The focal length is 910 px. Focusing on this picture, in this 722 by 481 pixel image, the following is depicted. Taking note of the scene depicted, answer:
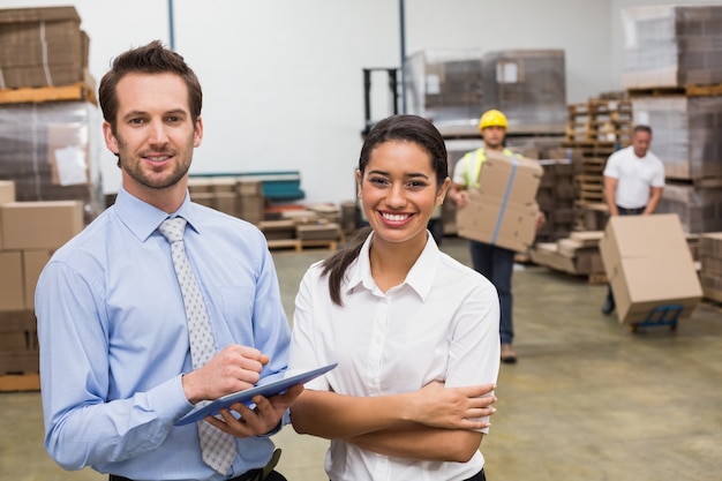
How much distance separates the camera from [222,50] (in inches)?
618

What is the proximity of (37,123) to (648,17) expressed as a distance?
6439 millimetres

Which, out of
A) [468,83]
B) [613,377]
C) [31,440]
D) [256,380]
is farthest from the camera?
[468,83]

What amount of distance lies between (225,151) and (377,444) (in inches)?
559

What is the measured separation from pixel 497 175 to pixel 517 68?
7617 mm

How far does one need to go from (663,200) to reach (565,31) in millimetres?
7255

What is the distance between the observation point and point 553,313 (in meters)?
8.95

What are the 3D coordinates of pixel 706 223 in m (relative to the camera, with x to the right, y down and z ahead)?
(3.75, -0.19, 9.90)

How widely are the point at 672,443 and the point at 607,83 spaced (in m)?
12.6

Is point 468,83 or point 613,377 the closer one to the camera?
point 613,377

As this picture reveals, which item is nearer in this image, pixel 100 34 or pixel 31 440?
pixel 31 440

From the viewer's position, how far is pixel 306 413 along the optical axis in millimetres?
2049

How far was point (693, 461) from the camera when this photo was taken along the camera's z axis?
484 cm

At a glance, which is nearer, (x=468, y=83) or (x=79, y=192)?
(x=79, y=192)

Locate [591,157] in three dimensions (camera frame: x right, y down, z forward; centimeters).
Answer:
(365, -132, 1448)

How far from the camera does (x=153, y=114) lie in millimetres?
1880

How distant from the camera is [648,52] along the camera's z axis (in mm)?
9922

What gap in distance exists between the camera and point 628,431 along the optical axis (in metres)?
5.36

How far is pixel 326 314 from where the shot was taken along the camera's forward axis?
208cm

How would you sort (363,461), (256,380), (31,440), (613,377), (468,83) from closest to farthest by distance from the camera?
(256,380)
(363,461)
(31,440)
(613,377)
(468,83)

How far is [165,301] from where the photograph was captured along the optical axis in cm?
189

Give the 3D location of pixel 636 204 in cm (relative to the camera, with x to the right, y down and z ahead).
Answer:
(270, -35, 896)

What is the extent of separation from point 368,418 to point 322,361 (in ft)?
0.61
